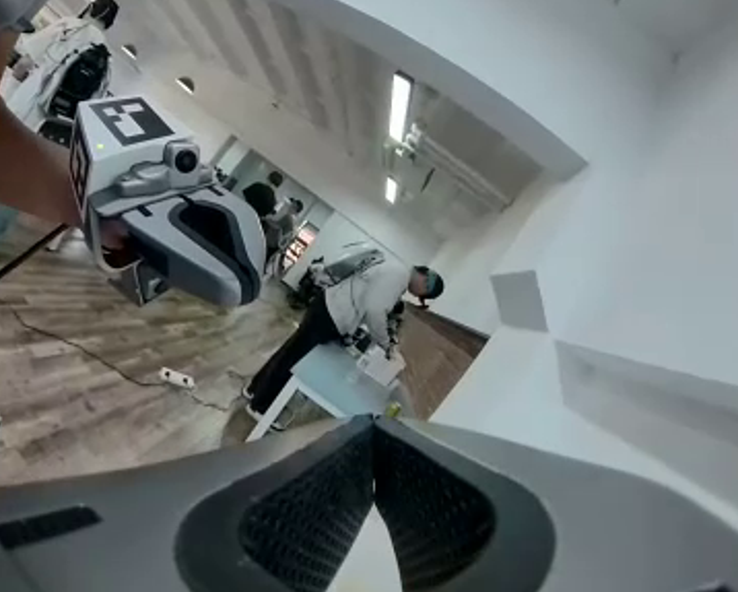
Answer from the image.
Question: Can you tell if the surface at (435, 353) is more than 2000 mm away from the camera? True or false?
Answer: true

Question: What is the distance between the camera and the surface at (559, 172) (millimeters)? Digits only.
Answer: 1092

Question: Estimate the camera's range to the surface at (444, 359). Measure in millimeters. Digits only.
Answer: 2250

Question: I'd like the distance from the camera to the surface at (464, 17). Measure in millimeters. Digits only.
Answer: 919

Question: depth of the surface at (563, 223)
Measure in millimeters. Digits only.
Answer: 880

Question: Which is farther out, the surface at (246, 248) or the surface at (349, 194)?
Answer: surface at (349, 194)

Question: What is the Euclidean distance between the surface at (559, 172) and the surface at (349, 194) (millimeters)? Digits only.
Answer: 4336

